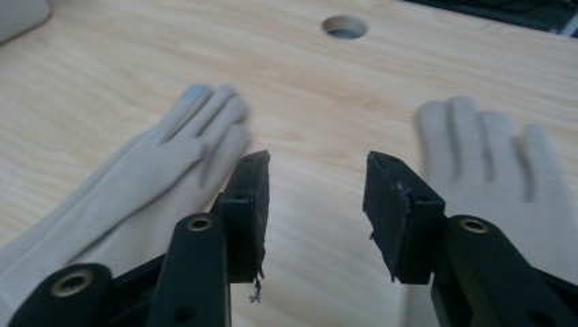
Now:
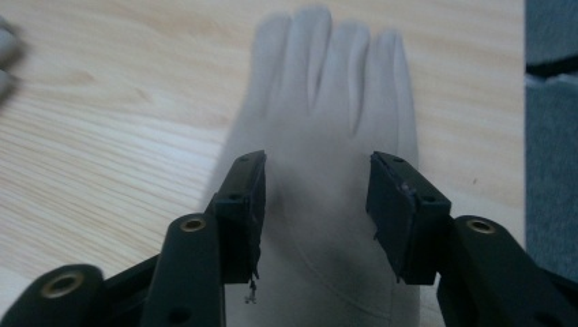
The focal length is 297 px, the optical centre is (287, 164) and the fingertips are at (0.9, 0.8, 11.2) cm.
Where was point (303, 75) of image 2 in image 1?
[470, 151]
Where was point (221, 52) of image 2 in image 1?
[391, 124]
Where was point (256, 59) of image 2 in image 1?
[427, 133]
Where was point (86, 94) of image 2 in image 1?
[300, 148]
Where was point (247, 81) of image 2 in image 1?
[418, 148]
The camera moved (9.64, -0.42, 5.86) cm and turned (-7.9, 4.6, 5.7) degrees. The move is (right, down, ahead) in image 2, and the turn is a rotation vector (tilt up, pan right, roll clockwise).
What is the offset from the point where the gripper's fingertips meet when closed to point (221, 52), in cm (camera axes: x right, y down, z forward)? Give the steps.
Same point in image 1: (391, 124)
Lens distortion: small
With the camera's turn undone = (391, 124) rotated by (7.9, -4.6, -5.7) degrees = (361, 74)
Disparity in x = 361 - 221 = 140 px
Pixels from centre = 361 - 287 = 74 px
Depth = (focal length * move right - pixels from centre * move ahead) / disparity = (297 * 9.64 - 74 * 5.86) / 140 = (2863.08 - 433.64) / 140 = 2429.44 / 140 = 17.4 cm
Right of the camera = (x - centre x) * depth / focal length = (221 - 287) * 17.4 / 297 = -3.9 cm
Down from the camera = (y - centre y) * depth / focal length = (52 - 164) * 17.4 / 297 = -6.6 cm
Offset = (right, down, depth) - fingertips = (-3.9, -6.6, 17.4) - (0.9, 0.8, 11.2) = (-4.8, -7.4, 6.2) cm
Is that point where the fingertips would close? no
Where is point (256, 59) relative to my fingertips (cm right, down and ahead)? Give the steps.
Same point in image 1: (427, 133)
Lens distortion: small
With the camera's turn undone = (427, 133) rotated by (7.9, -4.6, -5.7) degrees = (396, 80)
Disparity in x = 396 - 256 = 140 px
Pixels from centre = 396 - 287 = 109 px
Depth = (focal length * move right - pixels from centre * move ahead) / disparity = (297 * 9.64 - 109 * 5.86) / 140 = (2863.08 - 638.74) / 140 = 2224.34 / 140 = 15.9 cm
Right of the camera = (x - centre x) * depth / focal length = (256 - 287) * 15.9 / 297 = -1.7 cm
Down from the camera = (y - centre y) * depth / focal length = (59 - 164) * 15.9 / 297 = -5.6 cm
Offset = (right, down, depth) - fingertips = (-1.7, -5.6, 15.9) - (0.9, 0.8, 11.2) = (-2.6, -6.4, 4.7) cm
Is that point where the fingertips would close? no
